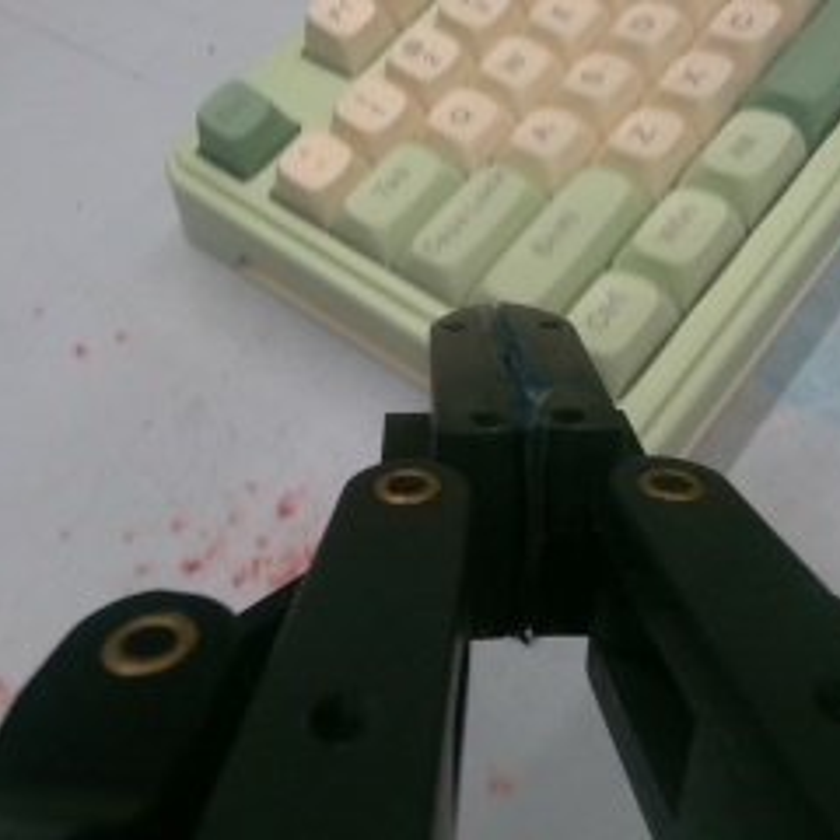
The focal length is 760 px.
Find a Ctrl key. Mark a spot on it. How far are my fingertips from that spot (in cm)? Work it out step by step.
Where the fingertips would meet: pixel (489, 388), depth ≈ 10.8 cm
Ctrl key: pixel (246, 131), depth ≈ 17.3 cm
Ahead = object depth - fingertip depth = 17.3 - 10.8 = 6.5 cm
Right of the fingertips ≈ -5.3 cm
Down from the fingertips ≈ -6.2 cm
Total distance = √(ahead² + right² + down²) = √(6.5² + (-5.3)² + (-6.2)²) = 10.4 cm
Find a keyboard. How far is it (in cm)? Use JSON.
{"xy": [610, 162], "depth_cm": 15.8}
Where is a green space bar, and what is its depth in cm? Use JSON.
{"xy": [813, 82], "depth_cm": 15.5}
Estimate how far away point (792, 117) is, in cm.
15.5
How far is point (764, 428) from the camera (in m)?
0.15
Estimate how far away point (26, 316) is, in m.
0.22
